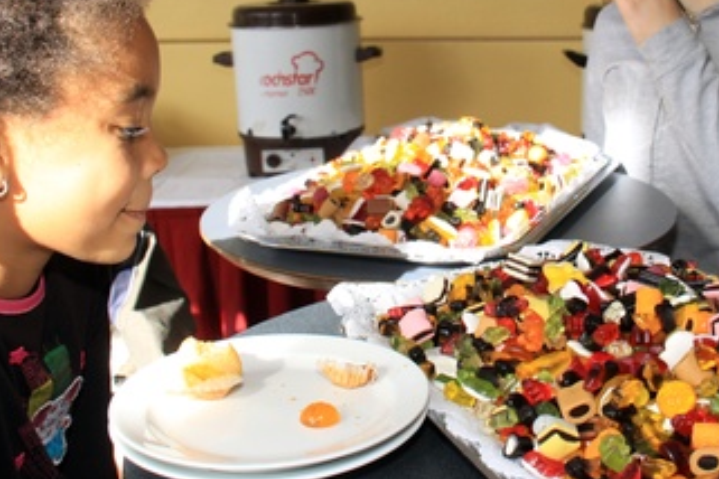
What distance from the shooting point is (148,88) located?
41.5 inches

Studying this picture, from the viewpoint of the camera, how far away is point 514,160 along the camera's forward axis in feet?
6.42

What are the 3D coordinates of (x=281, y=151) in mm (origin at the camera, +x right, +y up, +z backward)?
(-207, 236, -2797)

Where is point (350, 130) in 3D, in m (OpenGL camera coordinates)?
(-0.02, 0.29, -2.82)

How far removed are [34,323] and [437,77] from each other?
2.49 metres

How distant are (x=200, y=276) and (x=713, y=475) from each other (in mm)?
2008

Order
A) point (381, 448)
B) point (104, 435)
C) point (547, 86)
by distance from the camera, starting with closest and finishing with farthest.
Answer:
1. point (381, 448)
2. point (104, 435)
3. point (547, 86)

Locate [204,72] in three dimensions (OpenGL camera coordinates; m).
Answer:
(-0.52, 0.56, -3.55)

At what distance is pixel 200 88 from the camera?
11.7ft

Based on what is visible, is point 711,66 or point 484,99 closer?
point 711,66

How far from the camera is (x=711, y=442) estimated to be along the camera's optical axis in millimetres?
853

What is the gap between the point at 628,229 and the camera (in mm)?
1624

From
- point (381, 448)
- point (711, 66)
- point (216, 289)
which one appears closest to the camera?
point (381, 448)

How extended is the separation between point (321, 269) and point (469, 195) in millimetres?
325

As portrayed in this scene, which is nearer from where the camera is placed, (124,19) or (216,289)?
(124,19)

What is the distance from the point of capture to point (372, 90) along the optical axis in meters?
3.52

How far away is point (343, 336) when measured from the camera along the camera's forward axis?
4.04ft

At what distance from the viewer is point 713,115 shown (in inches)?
64.4

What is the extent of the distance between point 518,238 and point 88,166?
785mm

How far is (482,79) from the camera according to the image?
3470mm

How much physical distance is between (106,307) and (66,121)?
41 centimetres

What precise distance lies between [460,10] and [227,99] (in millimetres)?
843

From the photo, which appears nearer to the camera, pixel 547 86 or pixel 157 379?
pixel 157 379
